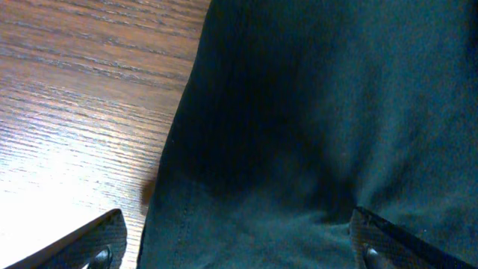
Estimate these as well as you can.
**Question:** For alignment with the garment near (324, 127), how should the TCP move across and up or down in its own frame in centimetres? Roughly is fine. Answer in JSON. Use signs: + is right and up.
**Answer:** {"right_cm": 3, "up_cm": 3}

**Question:** if the hand moves 3.8 cm straight ahead, does it still fall short of the garment
Answer in JSON.
**Answer:** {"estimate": false}

